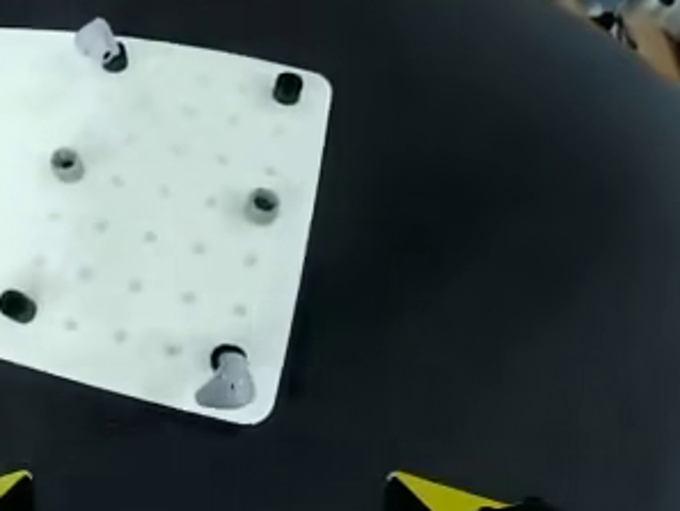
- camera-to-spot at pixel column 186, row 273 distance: 17 cm
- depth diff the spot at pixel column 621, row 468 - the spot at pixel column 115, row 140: 3 cm
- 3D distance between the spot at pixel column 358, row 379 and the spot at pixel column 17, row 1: 27 cm
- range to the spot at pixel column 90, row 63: 19 cm
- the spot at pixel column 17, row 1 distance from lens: 20 cm
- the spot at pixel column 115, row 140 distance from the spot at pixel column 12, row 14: 12 cm
